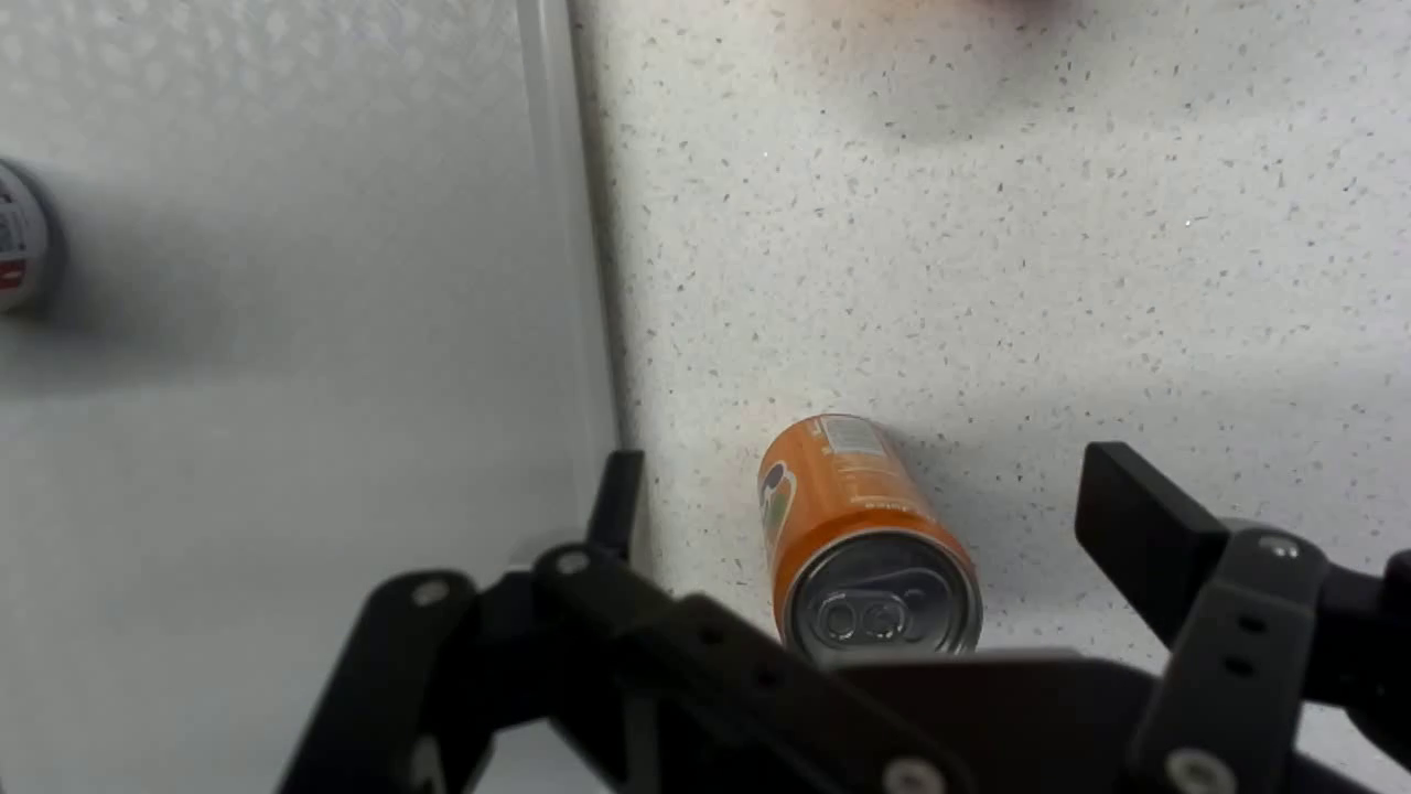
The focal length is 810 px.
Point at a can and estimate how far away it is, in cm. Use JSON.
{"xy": [838, 484], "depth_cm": 24.0}
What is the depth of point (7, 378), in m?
0.30
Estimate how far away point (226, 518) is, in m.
0.32
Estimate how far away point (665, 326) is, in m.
0.30
